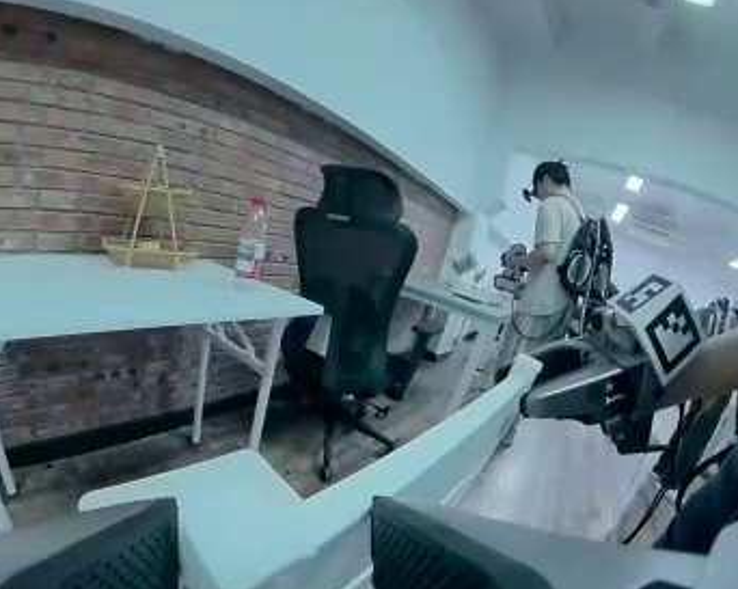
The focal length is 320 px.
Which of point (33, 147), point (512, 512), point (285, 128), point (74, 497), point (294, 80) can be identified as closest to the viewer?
point (33, 147)

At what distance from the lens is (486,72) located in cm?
252.9

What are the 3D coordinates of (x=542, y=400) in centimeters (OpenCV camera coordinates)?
(15.7, 8.8, 28.0)

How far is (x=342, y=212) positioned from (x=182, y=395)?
96.2 cm

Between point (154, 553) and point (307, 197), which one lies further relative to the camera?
point (307, 197)

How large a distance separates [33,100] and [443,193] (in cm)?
236.1

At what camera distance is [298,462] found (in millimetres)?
1227

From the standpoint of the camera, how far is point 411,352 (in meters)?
1.344

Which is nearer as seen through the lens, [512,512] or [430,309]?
[512,512]

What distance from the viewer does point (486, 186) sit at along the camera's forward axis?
9.704 ft

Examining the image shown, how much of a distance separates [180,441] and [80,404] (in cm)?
43.3

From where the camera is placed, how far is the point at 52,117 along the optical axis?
1.851 ft

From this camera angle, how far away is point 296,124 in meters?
1.292

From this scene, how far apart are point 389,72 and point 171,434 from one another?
1.953 metres

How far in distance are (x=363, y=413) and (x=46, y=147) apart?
180.0cm

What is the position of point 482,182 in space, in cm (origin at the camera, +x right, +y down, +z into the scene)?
(102.7, -99.9, 296.5)

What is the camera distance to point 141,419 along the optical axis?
0.995 meters

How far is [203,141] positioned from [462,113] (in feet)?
6.536

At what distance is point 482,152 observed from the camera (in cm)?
282.8

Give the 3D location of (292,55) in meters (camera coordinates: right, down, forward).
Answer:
(-0.223, -0.863, 1.035)

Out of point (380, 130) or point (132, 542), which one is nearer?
point (132, 542)

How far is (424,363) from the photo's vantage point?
3047 mm

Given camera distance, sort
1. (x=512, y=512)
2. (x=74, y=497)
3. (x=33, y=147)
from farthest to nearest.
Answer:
(x=512, y=512)
(x=74, y=497)
(x=33, y=147)
